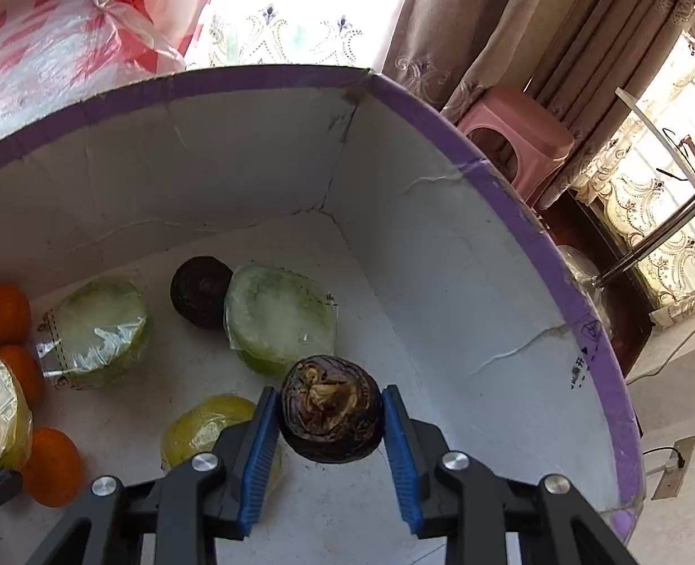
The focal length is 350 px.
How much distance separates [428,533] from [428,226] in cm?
14.2

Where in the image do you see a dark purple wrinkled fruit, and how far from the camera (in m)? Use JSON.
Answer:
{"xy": [330, 417], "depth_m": 0.103}

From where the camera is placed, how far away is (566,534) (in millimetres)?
46

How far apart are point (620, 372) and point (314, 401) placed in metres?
0.117

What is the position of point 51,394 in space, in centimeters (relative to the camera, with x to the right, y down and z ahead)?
(-17.0, 6.0, 13.7)

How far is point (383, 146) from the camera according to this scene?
0.174 m

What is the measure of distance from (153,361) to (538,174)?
0.938m

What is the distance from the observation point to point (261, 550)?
0.132 metres

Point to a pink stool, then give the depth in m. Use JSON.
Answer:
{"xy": [515, 139], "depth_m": 0.771}

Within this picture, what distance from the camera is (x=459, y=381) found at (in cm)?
17.8

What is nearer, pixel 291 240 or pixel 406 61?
pixel 291 240

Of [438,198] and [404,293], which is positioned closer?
[438,198]

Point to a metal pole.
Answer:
(653,239)

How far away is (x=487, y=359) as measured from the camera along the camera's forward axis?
15.9 centimetres

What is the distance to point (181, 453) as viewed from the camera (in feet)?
0.424

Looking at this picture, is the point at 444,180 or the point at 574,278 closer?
the point at 574,278

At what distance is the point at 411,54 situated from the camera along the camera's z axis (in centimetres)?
77.4

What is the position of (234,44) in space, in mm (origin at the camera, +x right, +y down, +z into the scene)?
(-306, -679, 769)

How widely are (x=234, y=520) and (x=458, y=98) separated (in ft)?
3.261

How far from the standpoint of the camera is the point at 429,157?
0.156m
